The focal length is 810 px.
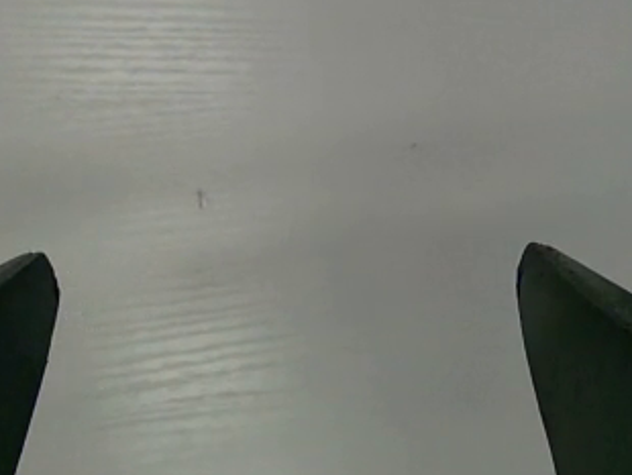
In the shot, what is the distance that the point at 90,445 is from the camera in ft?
0.924

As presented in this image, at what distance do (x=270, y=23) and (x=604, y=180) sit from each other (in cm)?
15.8

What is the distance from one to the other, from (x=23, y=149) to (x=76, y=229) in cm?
3.2

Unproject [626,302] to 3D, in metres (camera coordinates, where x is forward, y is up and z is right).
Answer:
(0.117, -0.009, 0.045)

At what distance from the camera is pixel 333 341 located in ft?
1.008

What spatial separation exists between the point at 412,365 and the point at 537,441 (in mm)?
68

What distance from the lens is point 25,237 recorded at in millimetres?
266

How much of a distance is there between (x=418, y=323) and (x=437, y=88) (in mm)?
91

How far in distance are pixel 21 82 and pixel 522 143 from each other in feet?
0.630

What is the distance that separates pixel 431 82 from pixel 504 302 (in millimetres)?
94

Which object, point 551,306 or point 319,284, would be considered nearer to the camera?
point 551,306

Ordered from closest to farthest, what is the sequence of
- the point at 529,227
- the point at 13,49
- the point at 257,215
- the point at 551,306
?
the point at 551,306
the point at 13,49
the point at 257,215
the point at 529,227

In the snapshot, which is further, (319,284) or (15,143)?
(319,284)

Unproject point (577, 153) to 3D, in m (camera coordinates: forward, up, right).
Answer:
(0.334, 0.035, 0.109)

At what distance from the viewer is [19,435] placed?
0.136m

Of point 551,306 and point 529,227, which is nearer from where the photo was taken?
point 551,306

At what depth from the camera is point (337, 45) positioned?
29.4 cm

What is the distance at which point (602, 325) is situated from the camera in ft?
0.362

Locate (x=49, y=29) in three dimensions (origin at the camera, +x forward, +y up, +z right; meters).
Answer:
(0.261, 0.069, -0.088)

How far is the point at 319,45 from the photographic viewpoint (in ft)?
0.957

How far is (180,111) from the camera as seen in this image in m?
0.278

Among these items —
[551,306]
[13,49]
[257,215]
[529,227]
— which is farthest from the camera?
[529,227]

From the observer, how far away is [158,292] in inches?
11.15
